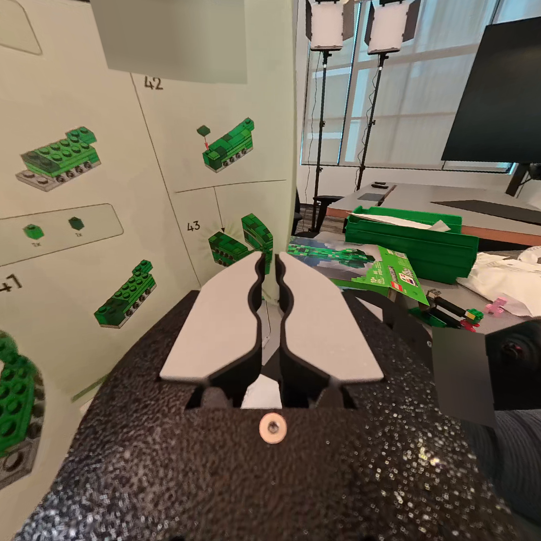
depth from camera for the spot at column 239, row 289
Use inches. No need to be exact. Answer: It's roughly 4in from the lens.
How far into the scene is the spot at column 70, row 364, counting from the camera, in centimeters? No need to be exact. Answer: It's about 10cm away.
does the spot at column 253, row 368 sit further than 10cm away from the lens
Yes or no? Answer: No.
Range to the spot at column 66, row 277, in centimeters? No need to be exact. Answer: The depth is 10cm.
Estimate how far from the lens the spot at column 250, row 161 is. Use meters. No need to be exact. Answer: Approximately 0.14m.
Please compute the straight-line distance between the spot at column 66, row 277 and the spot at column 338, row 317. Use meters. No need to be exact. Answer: Close to 0.12m.
